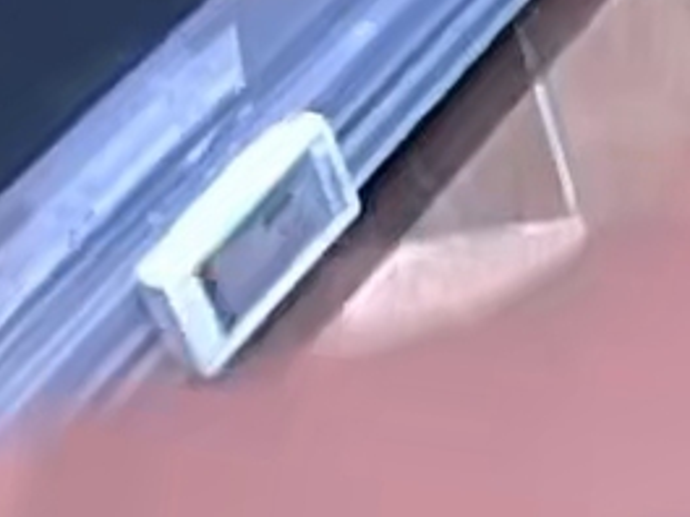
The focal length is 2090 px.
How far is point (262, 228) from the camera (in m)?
0.55
